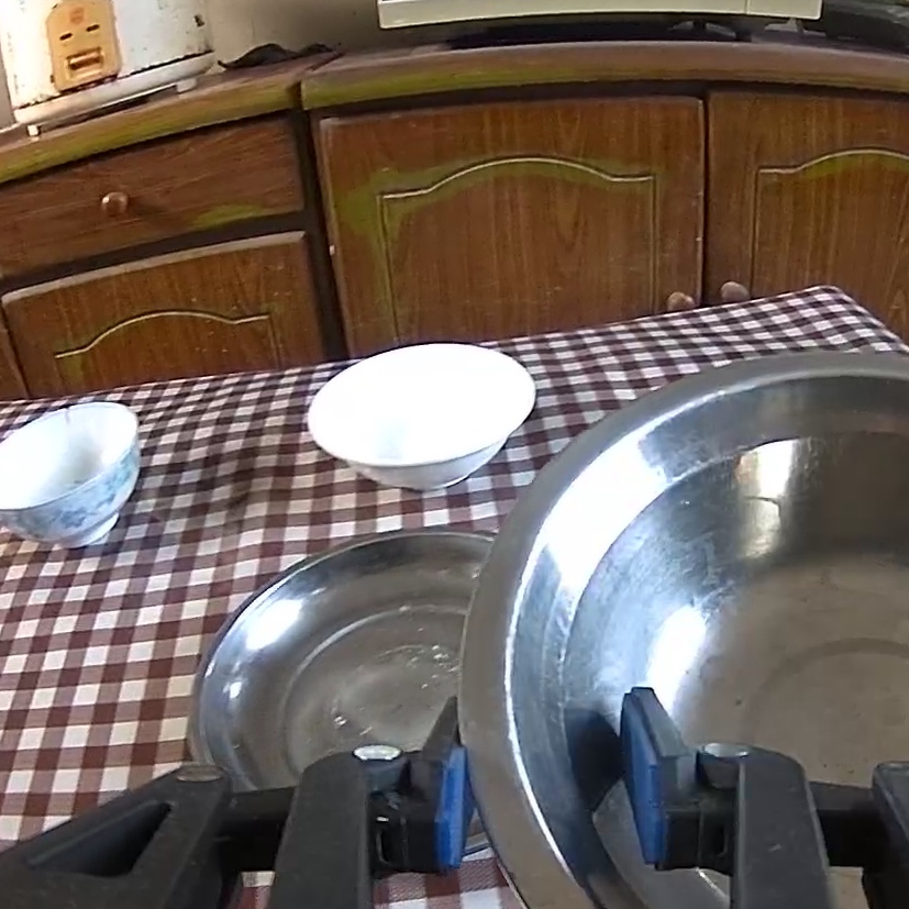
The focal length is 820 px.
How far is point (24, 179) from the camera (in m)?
0.658
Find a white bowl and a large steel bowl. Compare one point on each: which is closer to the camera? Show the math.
White bowl: pixel (422, 418), depth ~ 58.8 cm
Large steel bowl: pixel (867, 616), depth ~ 18.4 cm
Depths: 18.4 < 58.8
Answer: large steel bowl
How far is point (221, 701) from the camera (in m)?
0.375
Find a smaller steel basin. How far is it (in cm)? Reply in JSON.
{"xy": [340, 660], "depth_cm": 42.0}
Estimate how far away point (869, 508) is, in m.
0.189
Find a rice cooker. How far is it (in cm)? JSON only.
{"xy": [103, 22], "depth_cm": 66.4}
